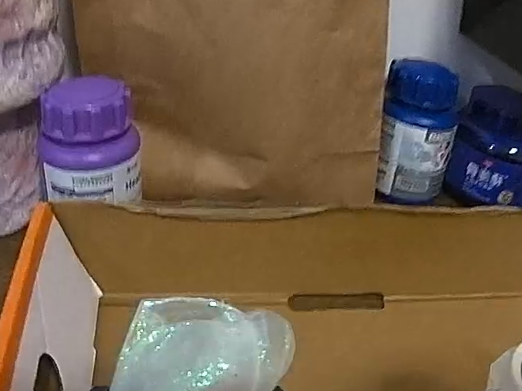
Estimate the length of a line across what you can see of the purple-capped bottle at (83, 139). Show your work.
Real size: about 5.9 cm
Endpoints: (38, 140), (139, 138)
Apparent size = sqrt((139 - 38)^2 + (140 - 138)^2) = 101 px
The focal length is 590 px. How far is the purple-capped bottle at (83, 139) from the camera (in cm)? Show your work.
Distance = focal length * real size / apparent size = 590 * 5.9 / 101 = 34.5 cm
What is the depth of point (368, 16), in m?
0.329
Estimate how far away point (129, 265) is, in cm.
31.5
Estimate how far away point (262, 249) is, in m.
0.310
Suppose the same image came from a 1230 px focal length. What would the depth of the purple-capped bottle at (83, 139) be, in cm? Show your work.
Distance = focal length * real size / apparent size = 1230 * 5.9 / 101 = 71.9 cm
